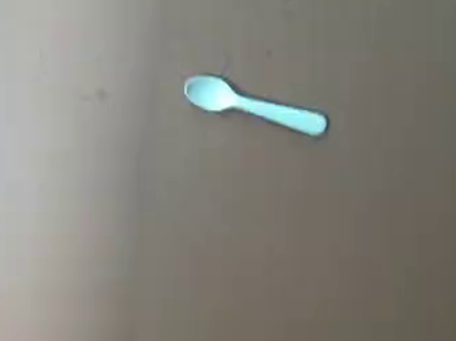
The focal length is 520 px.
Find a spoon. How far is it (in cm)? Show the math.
Location: (211, 93)
Endpoints: (184, 87), (327, 121)
Span in the image = √((327 − 184)² + (121 − 87)²) = 147 px
True span ≈ 15.8 cm
Distance = focal length × true span ÷ span in the image = 520 × 15.8 ÷ 147 = 55.9 cm
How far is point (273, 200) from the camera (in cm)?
58.5
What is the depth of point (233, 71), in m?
0.549
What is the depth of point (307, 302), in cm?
61.6
